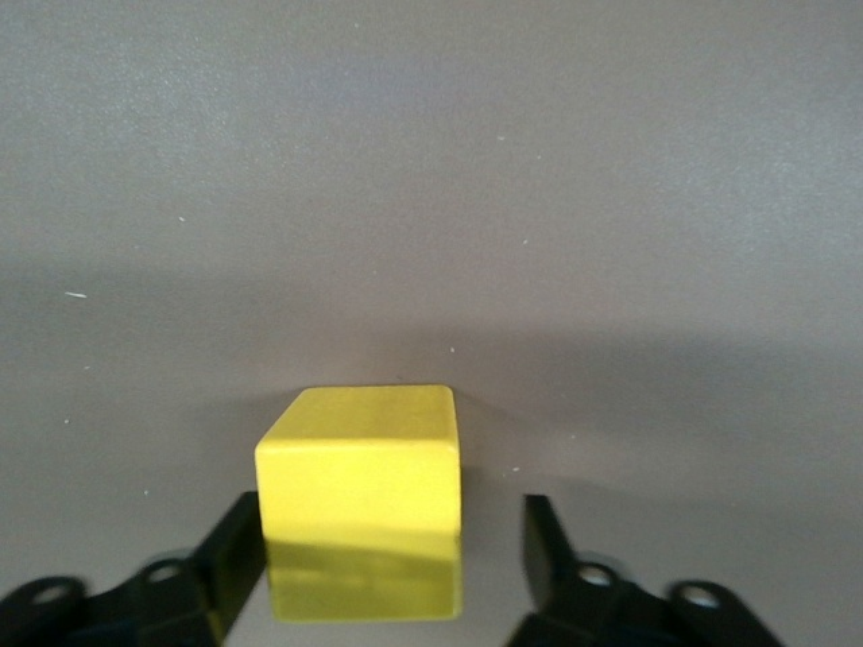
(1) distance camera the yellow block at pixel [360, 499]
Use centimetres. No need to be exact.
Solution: It's roughly 12 cm from the lens.
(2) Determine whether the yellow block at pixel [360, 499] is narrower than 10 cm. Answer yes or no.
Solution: Yes.
